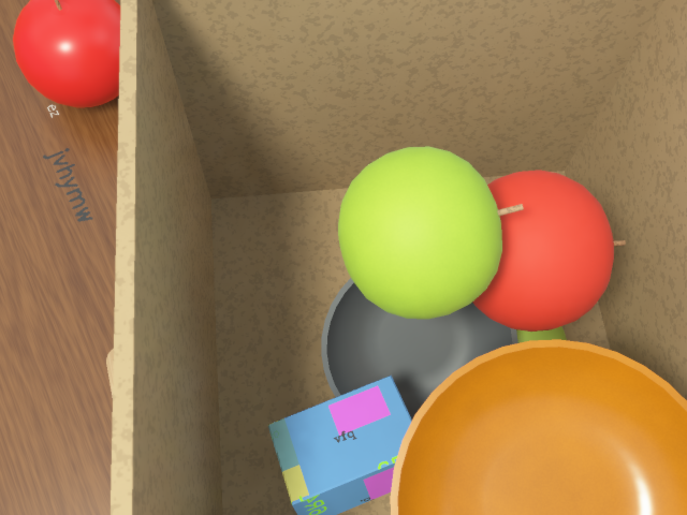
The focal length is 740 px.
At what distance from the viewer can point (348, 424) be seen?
0.362 meters

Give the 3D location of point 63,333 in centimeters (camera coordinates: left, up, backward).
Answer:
(17.7, -4.8, -46.6)

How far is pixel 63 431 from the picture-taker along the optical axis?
442mm

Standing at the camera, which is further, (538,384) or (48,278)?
(48,278)

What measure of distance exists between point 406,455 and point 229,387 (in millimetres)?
178

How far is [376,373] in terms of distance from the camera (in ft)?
1.367

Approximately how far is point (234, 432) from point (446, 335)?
0.140m

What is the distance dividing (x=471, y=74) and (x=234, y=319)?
0.208 m

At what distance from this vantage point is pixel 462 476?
1.047 ft

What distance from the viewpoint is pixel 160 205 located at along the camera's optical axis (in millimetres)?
307

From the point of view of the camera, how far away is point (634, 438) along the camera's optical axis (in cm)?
31.3

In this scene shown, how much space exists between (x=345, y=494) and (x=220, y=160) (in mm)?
219

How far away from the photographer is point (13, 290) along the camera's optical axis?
1.565 feet

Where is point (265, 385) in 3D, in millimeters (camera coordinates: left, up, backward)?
(48, -79, -453)

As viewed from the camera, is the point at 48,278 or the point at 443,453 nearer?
the point at 443,453

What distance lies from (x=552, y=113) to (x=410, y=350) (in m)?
0.170

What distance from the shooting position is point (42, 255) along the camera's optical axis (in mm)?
487

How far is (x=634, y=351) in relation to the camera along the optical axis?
43.3 cm

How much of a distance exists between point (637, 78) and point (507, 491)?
23.3 centimetres

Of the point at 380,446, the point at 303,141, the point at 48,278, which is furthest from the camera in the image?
the point at 48,278

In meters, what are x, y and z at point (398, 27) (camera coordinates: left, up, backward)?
(-0.027, 0.114, -0.364)

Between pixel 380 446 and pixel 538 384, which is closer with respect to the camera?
pixel 538 384

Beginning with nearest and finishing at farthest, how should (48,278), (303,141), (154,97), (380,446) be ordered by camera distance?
(154,97)
(380,446)
(303,141)
(48,278)
